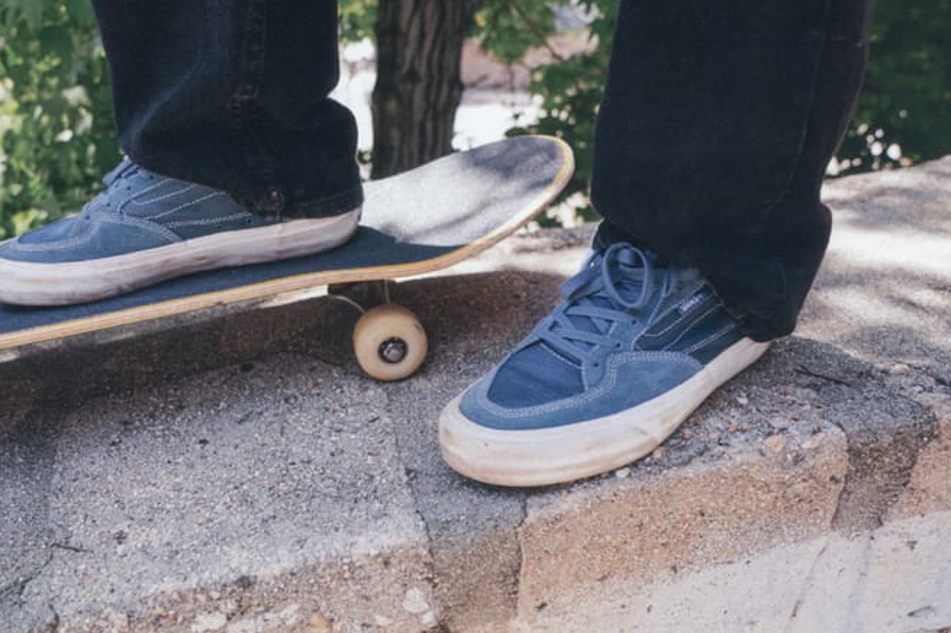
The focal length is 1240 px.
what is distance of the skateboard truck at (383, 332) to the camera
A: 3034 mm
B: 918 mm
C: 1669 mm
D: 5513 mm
B
